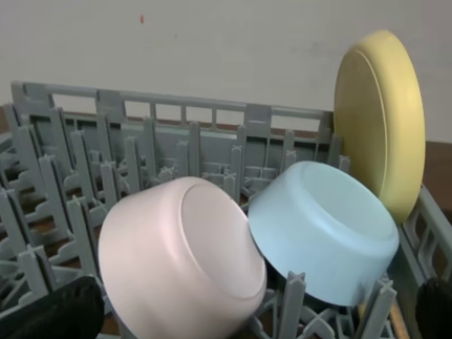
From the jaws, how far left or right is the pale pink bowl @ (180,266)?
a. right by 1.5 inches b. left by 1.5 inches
b
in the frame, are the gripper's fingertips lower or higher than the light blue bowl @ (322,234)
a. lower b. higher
a
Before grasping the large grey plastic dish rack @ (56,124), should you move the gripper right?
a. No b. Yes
a
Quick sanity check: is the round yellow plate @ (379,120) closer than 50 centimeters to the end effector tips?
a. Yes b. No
a
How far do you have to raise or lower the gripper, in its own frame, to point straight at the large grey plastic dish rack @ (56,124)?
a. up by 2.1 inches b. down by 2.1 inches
b
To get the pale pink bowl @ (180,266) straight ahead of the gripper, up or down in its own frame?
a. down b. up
a
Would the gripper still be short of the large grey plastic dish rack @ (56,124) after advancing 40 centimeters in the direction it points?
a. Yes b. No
b
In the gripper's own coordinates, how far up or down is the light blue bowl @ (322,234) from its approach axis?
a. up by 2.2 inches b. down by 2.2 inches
b
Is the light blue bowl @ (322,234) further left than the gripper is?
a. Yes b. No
b
